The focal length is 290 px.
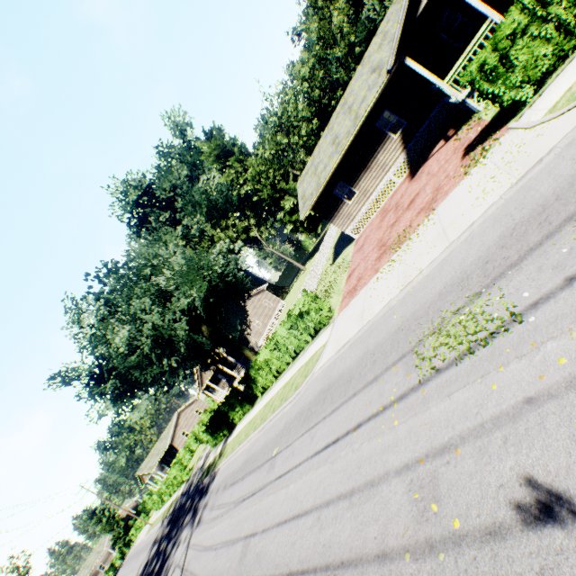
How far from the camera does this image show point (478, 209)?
7965mm

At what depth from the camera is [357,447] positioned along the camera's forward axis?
6867 mm

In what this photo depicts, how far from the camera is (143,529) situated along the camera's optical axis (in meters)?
53.6

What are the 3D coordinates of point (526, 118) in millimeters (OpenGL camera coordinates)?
(6864, 4892, -8305)

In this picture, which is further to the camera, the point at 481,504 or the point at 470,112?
the point at 470,112

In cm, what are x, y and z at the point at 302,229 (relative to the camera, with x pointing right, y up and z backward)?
(237, 925, -4591)

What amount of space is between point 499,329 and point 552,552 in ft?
10.0

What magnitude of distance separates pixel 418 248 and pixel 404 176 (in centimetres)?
1164

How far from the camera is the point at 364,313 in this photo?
11.5 metres

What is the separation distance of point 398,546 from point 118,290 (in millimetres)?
16606

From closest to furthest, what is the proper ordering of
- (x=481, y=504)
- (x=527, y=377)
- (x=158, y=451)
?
(x=481, y=504) < (x=527, y=377) < (x=158, y=451)

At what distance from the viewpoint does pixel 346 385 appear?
9.35m

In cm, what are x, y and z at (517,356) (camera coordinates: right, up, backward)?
(352, -106, -443)

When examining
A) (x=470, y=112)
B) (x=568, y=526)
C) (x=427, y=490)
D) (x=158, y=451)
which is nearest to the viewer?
(x=568, y=526)

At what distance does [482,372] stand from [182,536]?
23456 millimetres

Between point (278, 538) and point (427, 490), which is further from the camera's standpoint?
point (278, 538)

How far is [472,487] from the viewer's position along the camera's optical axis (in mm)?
3924

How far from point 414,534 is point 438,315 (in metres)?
4.33

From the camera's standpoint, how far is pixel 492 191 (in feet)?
25.6

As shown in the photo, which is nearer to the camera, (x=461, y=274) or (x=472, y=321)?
(x=472, y=321)

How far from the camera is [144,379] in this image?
17.3m

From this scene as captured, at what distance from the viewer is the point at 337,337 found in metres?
13.0

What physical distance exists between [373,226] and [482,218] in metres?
12.5
